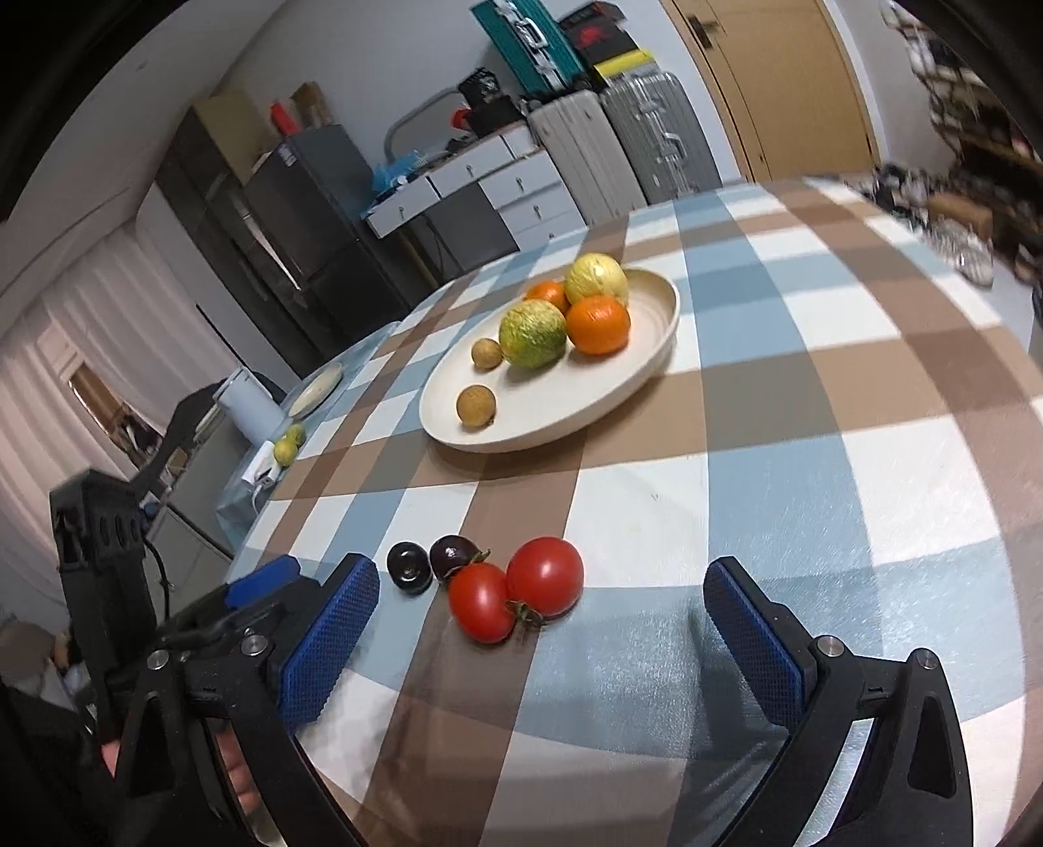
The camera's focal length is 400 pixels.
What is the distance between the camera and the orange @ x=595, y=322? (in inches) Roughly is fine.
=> 10 inches from the camera.
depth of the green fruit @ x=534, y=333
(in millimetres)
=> Estimated at 259 millimetres.
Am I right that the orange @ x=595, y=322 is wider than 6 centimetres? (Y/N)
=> N
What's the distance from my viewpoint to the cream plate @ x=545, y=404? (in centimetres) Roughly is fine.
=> Roughly 26 centimetres from the viewpoint.
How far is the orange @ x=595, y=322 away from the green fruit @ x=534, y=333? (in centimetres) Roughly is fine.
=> It comes to 4 centimetres.
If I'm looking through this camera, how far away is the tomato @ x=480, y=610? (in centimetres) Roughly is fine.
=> That's 15 centimetres.
